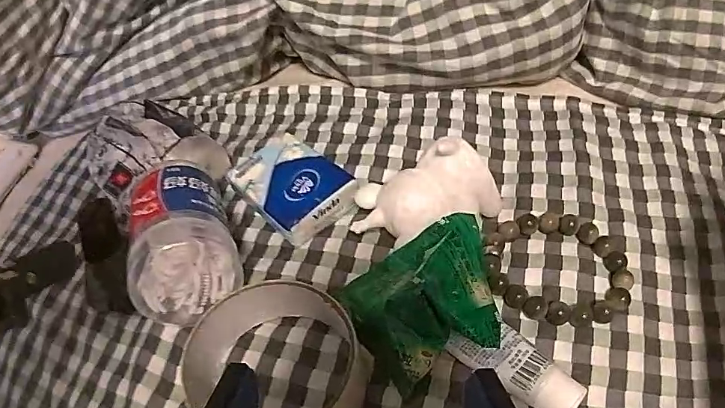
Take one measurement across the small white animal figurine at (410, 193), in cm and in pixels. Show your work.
True size ≈ 7.1 cm
Edge pixels: (366, 207), (490, 170)
Size in pixels = √((490 - 366)² + (207 - 170)²) = 129 px
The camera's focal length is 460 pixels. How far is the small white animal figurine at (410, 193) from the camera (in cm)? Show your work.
Depth = focal length × true size / size in pixels = 460 × 7.1 / 129 = 25.3 cm
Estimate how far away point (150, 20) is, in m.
0.377
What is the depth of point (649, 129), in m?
0.266
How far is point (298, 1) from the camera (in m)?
0.319
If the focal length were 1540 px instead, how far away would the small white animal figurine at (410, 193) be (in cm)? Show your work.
Depth = focal length × true size / size in pixels = 1540 × 7.1 / 129 = 84.8 cm
